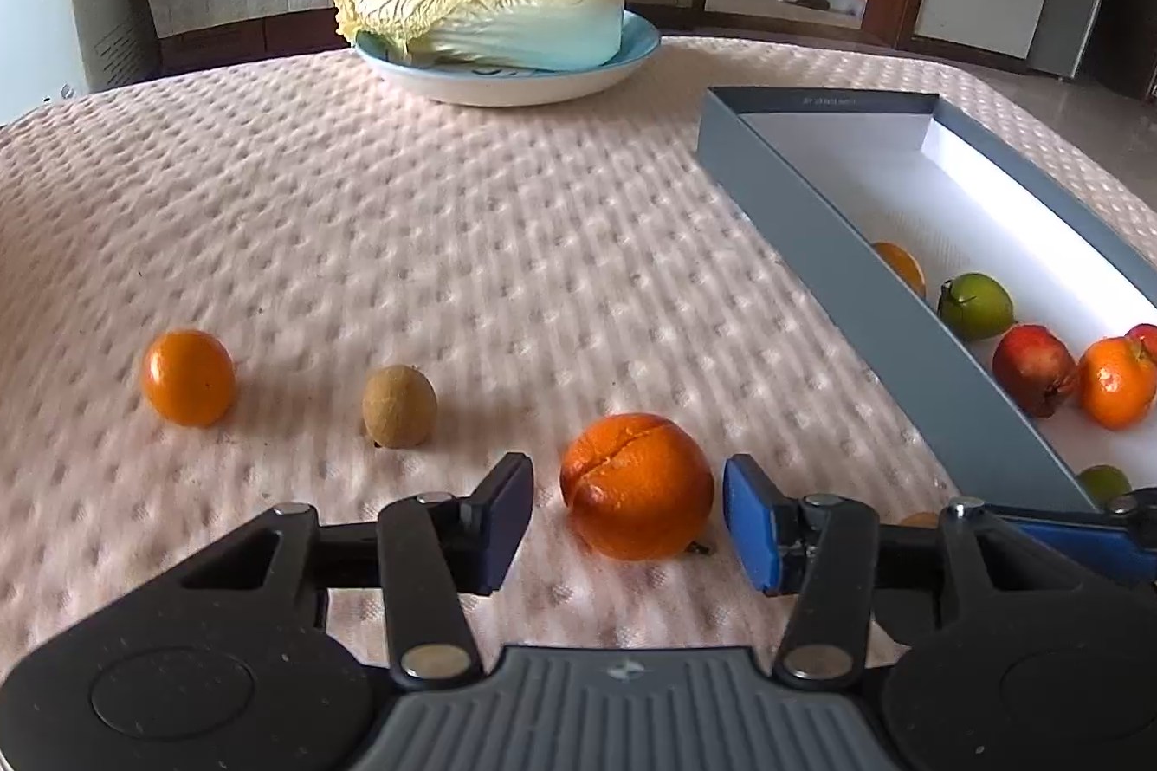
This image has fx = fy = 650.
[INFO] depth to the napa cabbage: 355 millimetres.
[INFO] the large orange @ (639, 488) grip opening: 36 millimetres.
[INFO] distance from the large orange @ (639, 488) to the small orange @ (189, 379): 139 millimetres.
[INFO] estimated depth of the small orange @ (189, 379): 164 millimetres.
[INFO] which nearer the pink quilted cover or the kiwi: The kiwi.
